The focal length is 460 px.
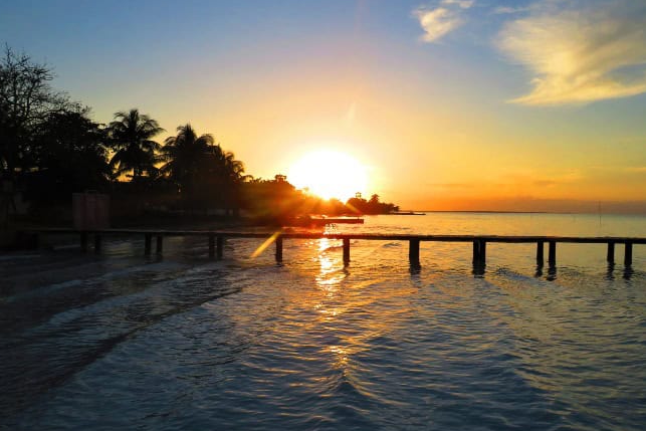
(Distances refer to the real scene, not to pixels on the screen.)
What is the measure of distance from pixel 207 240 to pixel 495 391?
38.1 metres

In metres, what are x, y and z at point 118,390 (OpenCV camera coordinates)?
(-2.76, 2.36, 6.23)

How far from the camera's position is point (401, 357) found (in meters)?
7.89

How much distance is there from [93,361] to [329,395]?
3917mm

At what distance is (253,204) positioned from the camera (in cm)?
7805

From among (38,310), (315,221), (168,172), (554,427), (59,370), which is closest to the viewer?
(554,427)

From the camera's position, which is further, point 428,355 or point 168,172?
point 168,172

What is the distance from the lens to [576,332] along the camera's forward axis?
9827 mm

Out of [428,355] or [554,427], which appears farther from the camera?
[428,355]

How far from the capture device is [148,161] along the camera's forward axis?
164 feet

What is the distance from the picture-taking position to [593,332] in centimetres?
987

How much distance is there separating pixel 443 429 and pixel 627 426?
7.29ft

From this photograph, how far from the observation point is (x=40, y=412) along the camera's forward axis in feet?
18.1

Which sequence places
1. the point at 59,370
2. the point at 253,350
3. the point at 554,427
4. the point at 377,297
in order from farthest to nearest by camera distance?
1. the point at 377,297
2. the point at 253,350
3. the point at 59,370
4. the point at 554,427

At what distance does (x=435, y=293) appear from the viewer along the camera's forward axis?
48.8ft

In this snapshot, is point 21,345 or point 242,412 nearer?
point 242,412

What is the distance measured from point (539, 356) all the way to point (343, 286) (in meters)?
8.86

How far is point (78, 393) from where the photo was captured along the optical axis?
20.1ft

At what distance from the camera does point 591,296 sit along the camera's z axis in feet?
48.5

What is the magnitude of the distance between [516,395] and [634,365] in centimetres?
292

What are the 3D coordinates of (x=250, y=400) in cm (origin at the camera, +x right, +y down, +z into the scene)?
(-95, 242, 602)

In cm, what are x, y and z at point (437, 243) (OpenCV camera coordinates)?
(1051, 259, 4207)

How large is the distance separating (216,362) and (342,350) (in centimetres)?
221
